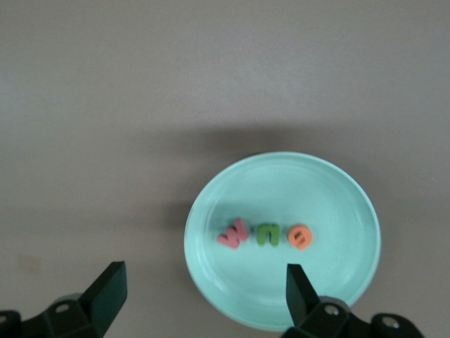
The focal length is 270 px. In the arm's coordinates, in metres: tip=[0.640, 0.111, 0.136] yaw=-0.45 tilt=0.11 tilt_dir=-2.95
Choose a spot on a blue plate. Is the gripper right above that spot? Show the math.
Blue plate: pixel (286, 189)
Where the gripper would land: (226, 203)
Gap right in the image ≈ 0.064 m
Gap up in the image ≈ 0.015 m
Image right, in the arm's axes = (cos(yaw), sin(yaw)) = (cos(-0.45), sin(-0.45)) = (0.900, -0.435)
Image up, in the arm's axes = (-sin(yaw), cos(yaw)) = (0.435, 0.900)
Move = gap right × image right + gap up × image up = 0.064 × (0.900, -0.435) + 0.015 × (0.435, 0.900) = (0.064, -0.014) m
Target = tip + move = (0.640, 0.111) + (0.064, -0.014) = (0.704, 0.097) m
Distance to move = √(0.064² + (-0.014)²) = 0.066 m
Lined up (within 0.02 m)? 0.066 ≥ 0.02, so no
